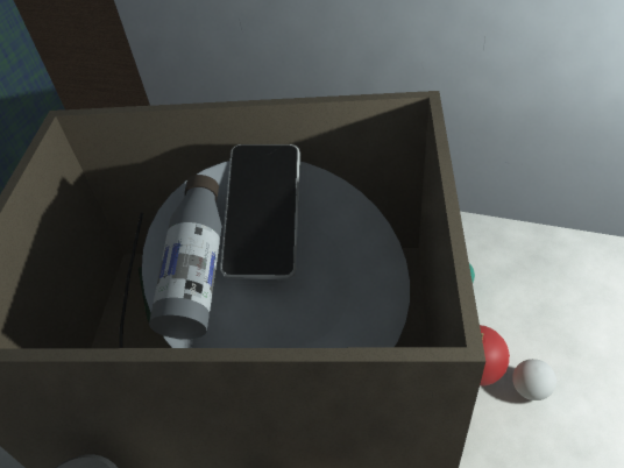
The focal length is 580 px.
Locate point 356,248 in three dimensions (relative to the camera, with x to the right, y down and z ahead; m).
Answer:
(0.045, 0.015, 0.583)

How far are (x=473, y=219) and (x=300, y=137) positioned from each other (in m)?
0.273

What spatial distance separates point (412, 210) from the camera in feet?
2.216

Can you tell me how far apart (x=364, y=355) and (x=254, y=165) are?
0.856 ft

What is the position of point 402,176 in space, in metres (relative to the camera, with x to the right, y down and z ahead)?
(0.098, -0.063, 0.639)

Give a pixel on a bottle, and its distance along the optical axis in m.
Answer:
(189, 263), 0.468 m

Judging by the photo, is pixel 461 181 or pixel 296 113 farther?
pixel 461 181

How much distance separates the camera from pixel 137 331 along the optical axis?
671 millimetres

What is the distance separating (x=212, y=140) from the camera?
0.615 metres

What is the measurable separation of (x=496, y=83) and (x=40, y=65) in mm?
641

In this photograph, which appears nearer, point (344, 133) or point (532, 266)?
point (344, 133)

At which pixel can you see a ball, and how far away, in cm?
[534,380], 55.2 cm

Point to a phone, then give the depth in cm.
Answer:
(261, 212), 55.1 cm

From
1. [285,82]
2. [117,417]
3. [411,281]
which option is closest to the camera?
[117,417]

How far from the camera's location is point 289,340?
52.2 centimetres

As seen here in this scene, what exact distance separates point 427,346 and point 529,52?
1.378 ft

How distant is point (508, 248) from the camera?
71.3 cm

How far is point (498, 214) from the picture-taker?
3.252 ft

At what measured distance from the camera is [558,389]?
58.3 centimetres

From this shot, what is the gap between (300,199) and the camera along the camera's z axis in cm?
59.5
